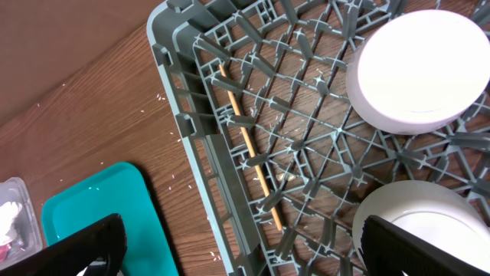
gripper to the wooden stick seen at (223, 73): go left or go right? Left.
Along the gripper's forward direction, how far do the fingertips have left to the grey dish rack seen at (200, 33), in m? Approximately 0.322 meters.
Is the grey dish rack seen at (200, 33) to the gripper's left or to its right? Left.
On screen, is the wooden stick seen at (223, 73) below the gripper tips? No.
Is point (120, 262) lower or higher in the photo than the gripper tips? Lower.
